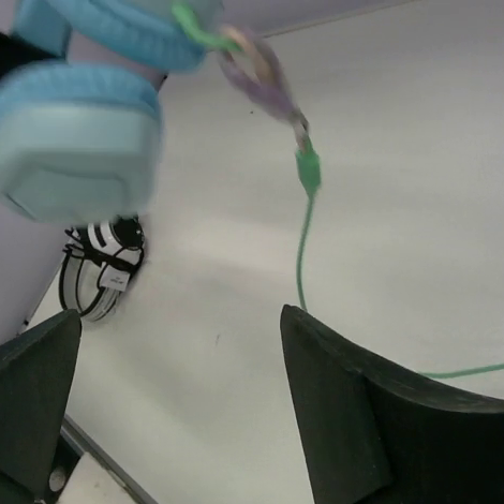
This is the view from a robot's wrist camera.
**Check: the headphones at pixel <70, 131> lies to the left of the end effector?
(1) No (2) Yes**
2

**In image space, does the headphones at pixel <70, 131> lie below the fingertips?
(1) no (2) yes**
1

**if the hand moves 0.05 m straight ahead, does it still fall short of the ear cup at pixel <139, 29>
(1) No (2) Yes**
2

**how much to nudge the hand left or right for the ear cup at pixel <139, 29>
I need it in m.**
left 0.019 m

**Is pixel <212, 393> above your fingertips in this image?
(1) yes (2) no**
2

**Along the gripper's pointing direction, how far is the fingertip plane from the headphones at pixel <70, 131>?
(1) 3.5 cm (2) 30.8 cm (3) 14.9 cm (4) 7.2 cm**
4

